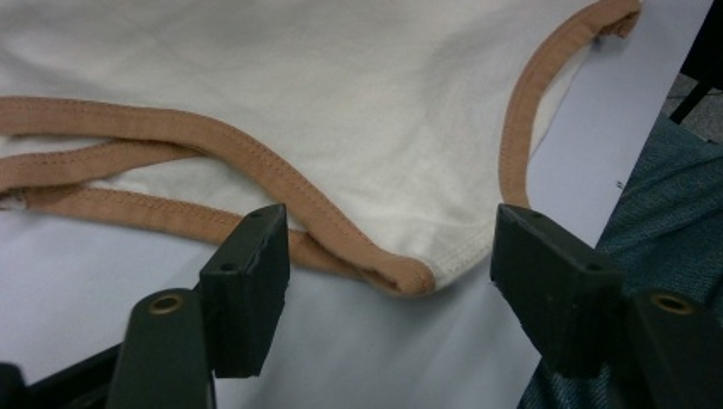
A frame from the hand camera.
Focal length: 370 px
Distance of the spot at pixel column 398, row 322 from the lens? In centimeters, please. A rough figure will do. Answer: 11
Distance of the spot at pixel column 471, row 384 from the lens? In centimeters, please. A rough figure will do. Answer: 10
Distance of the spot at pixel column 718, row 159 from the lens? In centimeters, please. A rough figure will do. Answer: 23
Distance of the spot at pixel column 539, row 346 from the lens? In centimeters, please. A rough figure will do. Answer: 8
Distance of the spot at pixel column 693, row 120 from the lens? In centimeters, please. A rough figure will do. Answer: 116
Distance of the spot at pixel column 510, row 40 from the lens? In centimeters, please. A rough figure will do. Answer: 17
